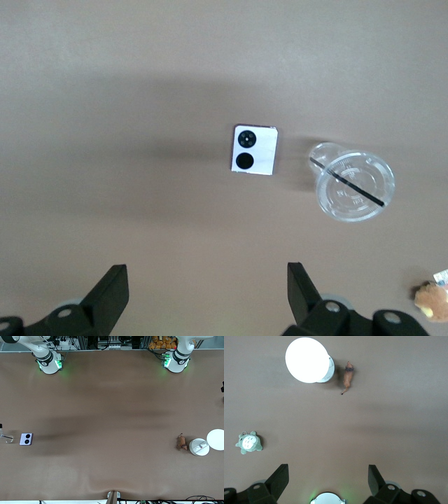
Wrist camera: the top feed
**Question:** What forward advance puts the fingertips level with the phone at (x=254, y=150)?
1) 103 centimeters
2) 33 centimeters
3) 19 centimeters
4) 58 centimeters
**Answer:** 2

**Question:** Where does the phone at (x=254, y=150) sit, left or right, with respect to the gripper?
1) left
2) right
**Answer:** 2

**Question:** How far up or down in the gripper frame must the TCP shift to be aligned with the phone at (x=254, y=150)?
1) up by 6 centimeters
2) down by 6 centimeters
**Answer:** 1

